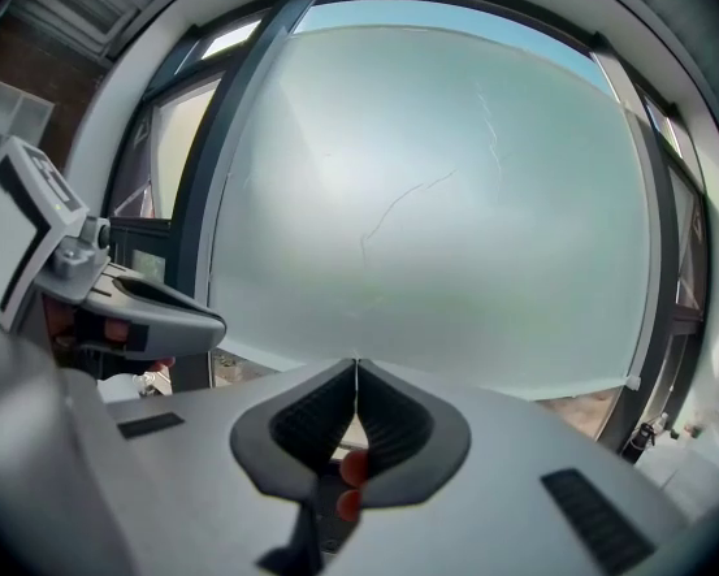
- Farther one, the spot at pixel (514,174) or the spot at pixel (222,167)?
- the spot at pixel (222,167)
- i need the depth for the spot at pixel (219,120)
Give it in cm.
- 37.8 cm
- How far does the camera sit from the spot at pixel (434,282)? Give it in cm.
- 43.2 cm
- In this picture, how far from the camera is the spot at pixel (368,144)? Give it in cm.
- 42.4 cm
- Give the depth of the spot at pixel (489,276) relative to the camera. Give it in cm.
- 41.1 cm
